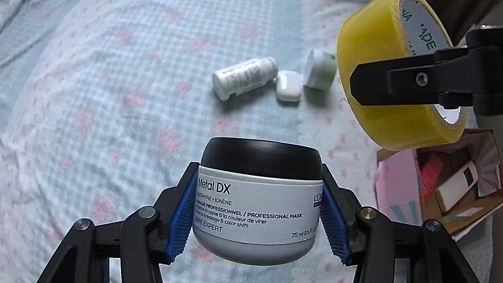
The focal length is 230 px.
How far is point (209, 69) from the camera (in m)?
0.409
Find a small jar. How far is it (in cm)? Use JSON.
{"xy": [318, 74], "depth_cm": 38.1}
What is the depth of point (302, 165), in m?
0.083
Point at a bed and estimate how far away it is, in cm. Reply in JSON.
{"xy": [106, 36], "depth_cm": 40.8}
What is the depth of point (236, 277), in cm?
25.6
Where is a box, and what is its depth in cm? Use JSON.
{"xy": [444, 184], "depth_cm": 34.4}
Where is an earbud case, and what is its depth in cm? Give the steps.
Pixel: (288, 91)
Edge pixels: (275, 86), (301, 86)
Size in the image = 301 − 275 = 26 px
True size ≈ 4.6 cm
Distance = focal length × true size / size in the image = 230 × 4.6 / 26 = 40.7 cm
